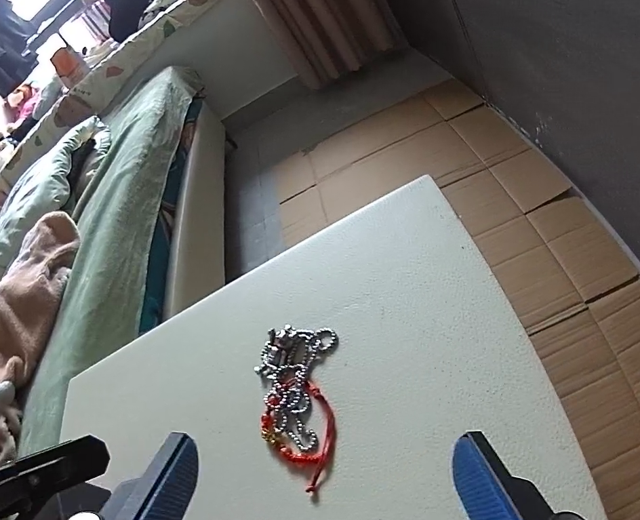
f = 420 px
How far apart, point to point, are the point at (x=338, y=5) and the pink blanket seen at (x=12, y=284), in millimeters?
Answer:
1392 millimetres
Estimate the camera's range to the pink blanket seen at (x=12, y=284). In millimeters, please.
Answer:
538 millimetres
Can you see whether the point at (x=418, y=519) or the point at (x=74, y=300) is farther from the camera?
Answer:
the point at (x=74, y=300)
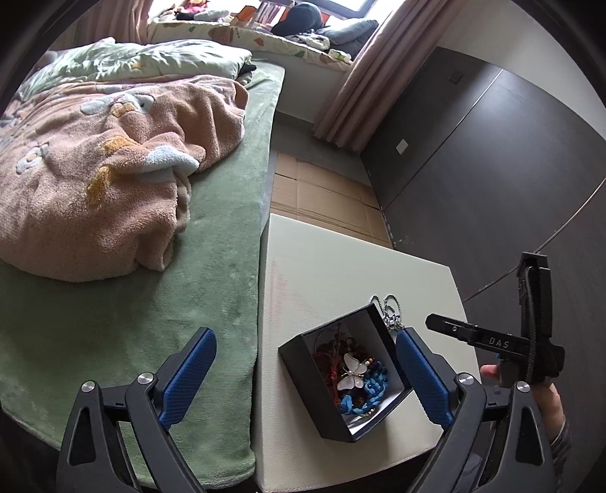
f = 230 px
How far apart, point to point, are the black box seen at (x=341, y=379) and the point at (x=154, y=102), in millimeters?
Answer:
481 millimetres
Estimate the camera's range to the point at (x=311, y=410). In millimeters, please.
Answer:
202 millimetres
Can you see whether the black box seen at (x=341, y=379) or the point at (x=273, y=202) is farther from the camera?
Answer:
the point at (x=273, y=202)
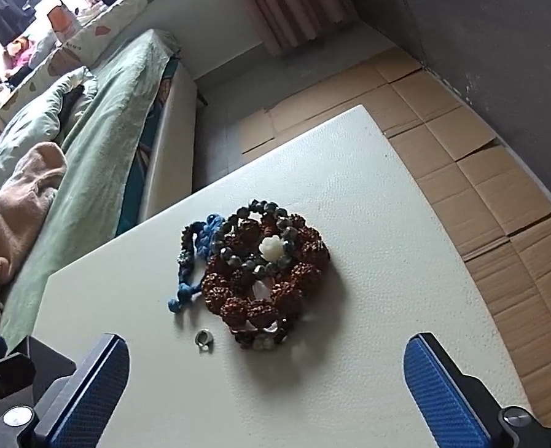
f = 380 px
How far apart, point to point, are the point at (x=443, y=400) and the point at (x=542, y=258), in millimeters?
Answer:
661 millimetres
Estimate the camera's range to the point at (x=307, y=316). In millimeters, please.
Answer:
228 millimetres
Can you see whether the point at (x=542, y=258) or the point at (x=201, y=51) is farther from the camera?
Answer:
the point at (x=201, y=51)
